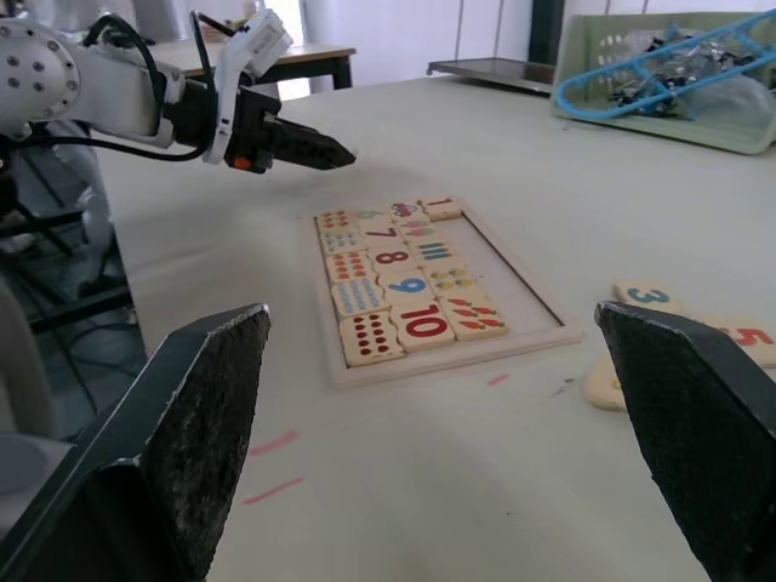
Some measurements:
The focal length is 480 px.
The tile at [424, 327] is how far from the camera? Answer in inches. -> About 9.6 inches from the camera.
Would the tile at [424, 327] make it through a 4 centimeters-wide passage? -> Yep
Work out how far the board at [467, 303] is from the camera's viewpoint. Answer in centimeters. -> Approximately 26.1 centimeters.
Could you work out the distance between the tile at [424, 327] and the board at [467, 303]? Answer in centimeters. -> That's roughly 3.2 centimeters.
